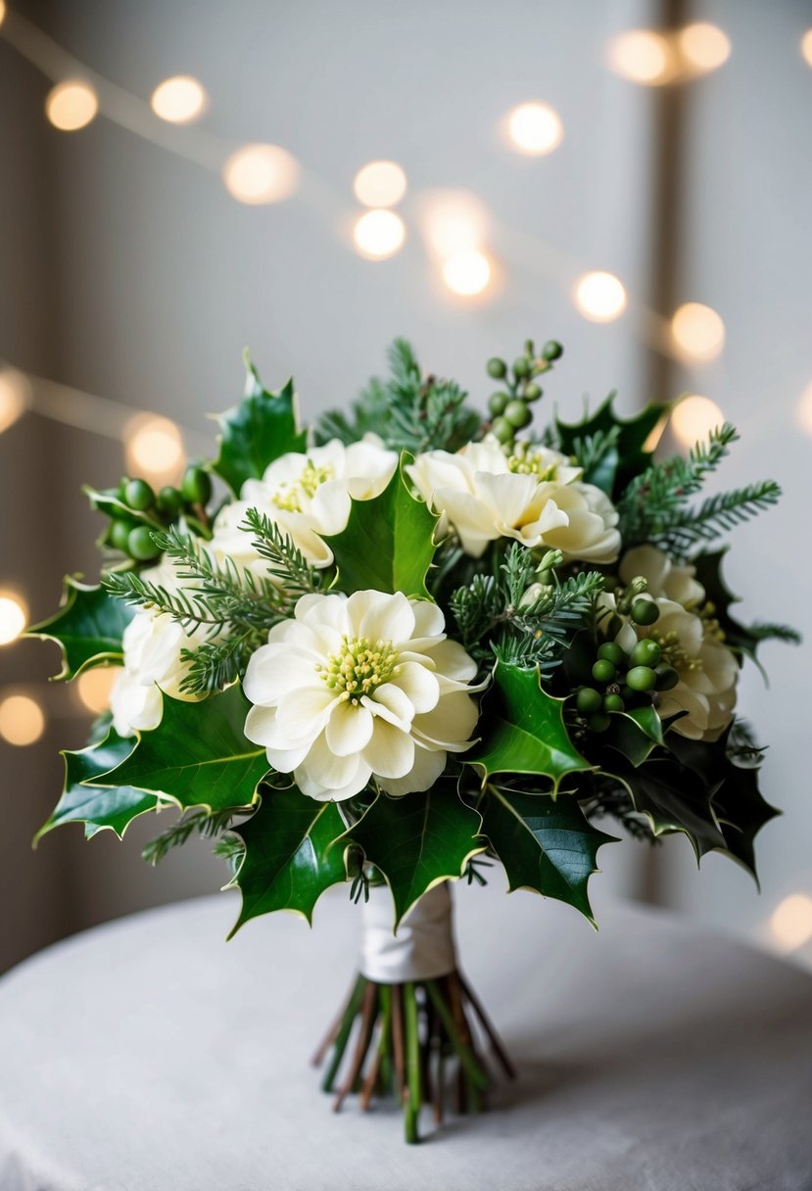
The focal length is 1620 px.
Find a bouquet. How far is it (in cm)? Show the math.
Position in the image: (419, 674)
Edges: (68, 776), (729, 591)
Apparent size = √((729 - 68)² + (776 - 591)²) = 686 px
True size ≈ 25.7 cm
Distance from the camera = focal length · true size / apparent size = 1620 · 25.7 / 686 = 60.7 cm
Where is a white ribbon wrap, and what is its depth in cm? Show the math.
Position in the image: (409, 940)
Edges: (360, 960), (451, 917)
Apparent size = √((451 - 360)² + (960 - 917)²) = 101 px
True size ≈ 4.2 cm
Distance from the camera = focal length · true size / apparent size = 1620 · 4.2 / 101 = 67.4 cm
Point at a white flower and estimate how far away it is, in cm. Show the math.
Position in the image: (360, 693)
Edges: (249, 698), (480, 689)
Apparent size = √((480 - 249)² + (698 - 689)²) = 231 px
True size ≈ 8.2 cm
Distance from the camera = focal length · true size / apparent size = 1620 · 8.2 / 231 = 57.5 cm
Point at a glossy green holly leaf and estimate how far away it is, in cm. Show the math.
Position in the image: (197, 755)
Edges: (100, 776), (258, 744)
Apparent size = √((258 - 100)² + (776 - 744)²) = 161 px
True size ≈ 5.8 cm
Distance from the camera = focal length · true size / apparent size = 1620 · 5.8 / 161 = 58.4 cm
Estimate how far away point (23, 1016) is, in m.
0.75
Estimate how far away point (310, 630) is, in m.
0.59
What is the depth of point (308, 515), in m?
0.62
